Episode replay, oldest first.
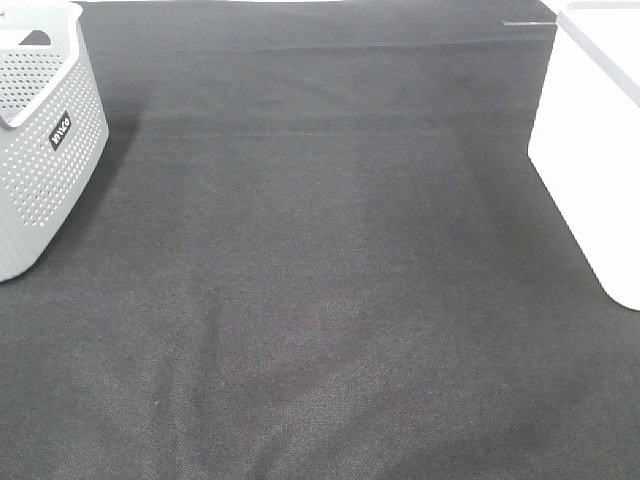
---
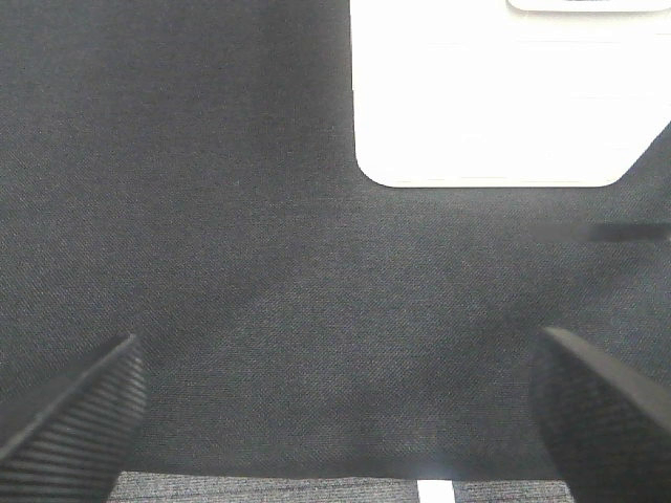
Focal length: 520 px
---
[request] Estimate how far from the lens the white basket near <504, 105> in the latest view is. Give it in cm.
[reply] approximately 32 centimetres
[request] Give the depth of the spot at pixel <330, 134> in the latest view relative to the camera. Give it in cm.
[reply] approximately 44 centimetres
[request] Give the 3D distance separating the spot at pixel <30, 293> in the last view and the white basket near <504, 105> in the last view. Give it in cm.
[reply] approximately 33 centimetres
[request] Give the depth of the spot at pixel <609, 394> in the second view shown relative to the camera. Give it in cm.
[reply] approximately 9 centimetres
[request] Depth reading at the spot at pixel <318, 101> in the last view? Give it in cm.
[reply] approximately 46 centimetres
